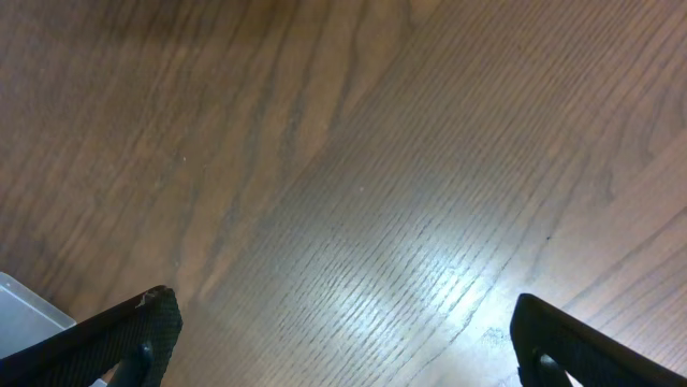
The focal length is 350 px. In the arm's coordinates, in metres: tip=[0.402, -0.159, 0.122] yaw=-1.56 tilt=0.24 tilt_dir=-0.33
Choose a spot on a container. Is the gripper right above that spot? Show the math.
Container: at (22, 306)
Where the gripper would land: (324, 205)
Error right in the image ≈ -0.196 m
Error up in the image ≈ -0.066 m
Image right, in the arm's axes = (cos(yaw), sin(yaw)) = (cos(-1.56), sin(-1.56)) = (0.011, -1.000)
Image up, in the arm's axes = (-sin(yaw), cos(yaw)) = (1.000, 0.011)
Move = error right × image right + error up × image up = -0.196 × (0.011, -1.000) + (-0.066) × (1.000, 0.011) = (-0.068, 0.195) m
New position = tip + move = (0.402, -0.159) + (-0.068, 0.195) = (0.334, 0.036) m
Length of the move = √((-0.068)² + 0.195²) = 0.207 m
Lined up (within 0.02 m)? 0.207 ≥ 0.02, so no
